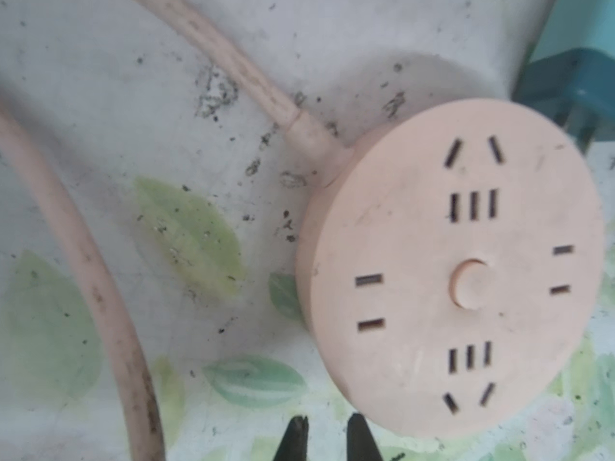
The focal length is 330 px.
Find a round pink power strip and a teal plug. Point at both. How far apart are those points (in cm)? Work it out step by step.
Round pink power strip: pixel (451, 244), depth: about 9.4 cm
Teal plug: pixel (602, 73), depth: about 9.9 cm
Difference in the image plane: about 6.9 cm
Depth difference = 9.9 - 9.4 = 0.5 cm
Distance = sqrt(difference in the image plane^2 + depth difference^2) = sqrt(6.9^2 + 0.5^2) = 6.9 cm
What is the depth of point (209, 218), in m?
0.11
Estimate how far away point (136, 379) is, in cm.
7.6
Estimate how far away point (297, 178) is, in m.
0.11
